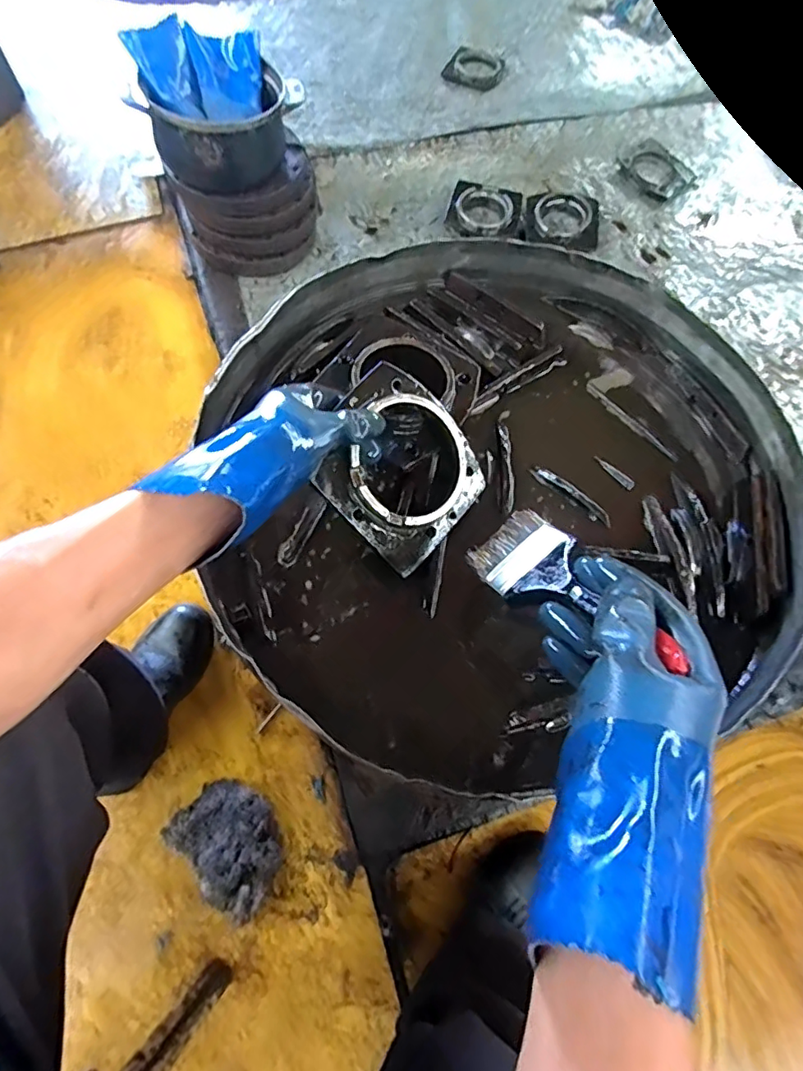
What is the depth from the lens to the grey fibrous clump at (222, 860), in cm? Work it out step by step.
Edge pixels: (176, 812), (262, 905)
Real span parallel to the image plane ~ 17.3 cm
Span in pixels = sqrt((262 - 176)**2 + (905 - 812)**2) = 127 px
Focal length ~ 550 px
Depth = focal length * real span / span in pixels = 550 * 17.3 / 127 = 74.9 cm
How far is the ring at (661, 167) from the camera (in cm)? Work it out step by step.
Edge pixels: (630, 148), (678, 196)
Real span parallel to the image plane ~ 15.6 cm
Span in pixels = sqrt((678 - 630)**2 + (196 - 148)**2) = 68 px
Depth = focal length * real span / span in pixels = 550 * 15.6 / 68 = 126.2 cm
